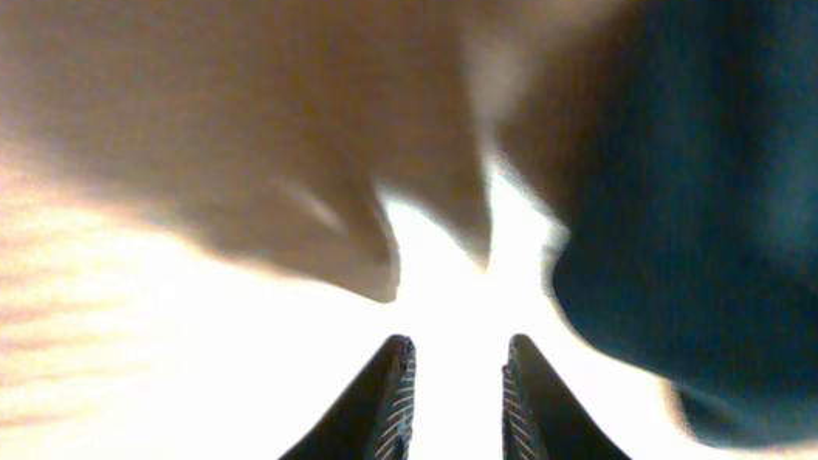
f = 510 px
Query: how much left or right till im lined up with the black fabric at (749, 276)
Result: 6.9 centimeters right, roughly.
Query: How much more forward travel do the fingers need to be level with the black fabric at (749, 276)?
Result: Roughly 2.3 centimeters.
